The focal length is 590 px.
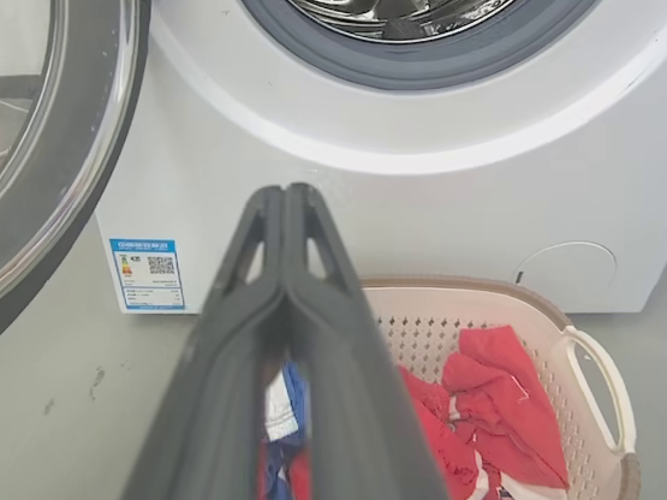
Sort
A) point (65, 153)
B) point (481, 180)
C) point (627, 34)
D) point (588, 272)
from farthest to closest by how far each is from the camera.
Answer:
point (588, 272) → point (481, 180) → point (627, 34) → point (65, 153)

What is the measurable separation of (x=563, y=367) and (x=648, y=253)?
20.0cm

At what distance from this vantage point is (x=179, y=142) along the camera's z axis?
53.2 centimetres

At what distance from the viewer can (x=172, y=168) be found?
21.72 inches

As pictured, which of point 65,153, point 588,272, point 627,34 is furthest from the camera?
point 588,272

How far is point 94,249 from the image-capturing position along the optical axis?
2.658ft

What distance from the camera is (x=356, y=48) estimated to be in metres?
0.507

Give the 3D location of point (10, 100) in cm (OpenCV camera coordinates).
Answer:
(-18.8, -8.6, 32.4)

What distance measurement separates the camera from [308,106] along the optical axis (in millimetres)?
530

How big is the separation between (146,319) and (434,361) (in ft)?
1.135

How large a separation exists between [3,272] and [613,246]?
577 millimetres

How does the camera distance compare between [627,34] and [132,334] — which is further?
[132,334]

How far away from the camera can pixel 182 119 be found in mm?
516

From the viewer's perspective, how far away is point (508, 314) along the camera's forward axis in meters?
0.585

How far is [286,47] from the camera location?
19.43 inches

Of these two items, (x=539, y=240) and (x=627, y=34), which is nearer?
(x=627, y=34)

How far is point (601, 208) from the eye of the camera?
0.603 m

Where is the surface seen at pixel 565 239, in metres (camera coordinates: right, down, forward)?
(0.241, -0.012, 0.632)

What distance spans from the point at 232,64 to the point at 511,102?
0.256 m

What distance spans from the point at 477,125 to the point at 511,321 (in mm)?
191

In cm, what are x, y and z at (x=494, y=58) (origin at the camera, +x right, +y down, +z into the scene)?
(14.0, -16.7, 50.3)

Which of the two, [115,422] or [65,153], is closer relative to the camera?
[65,153]

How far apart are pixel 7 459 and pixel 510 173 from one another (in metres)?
0.565
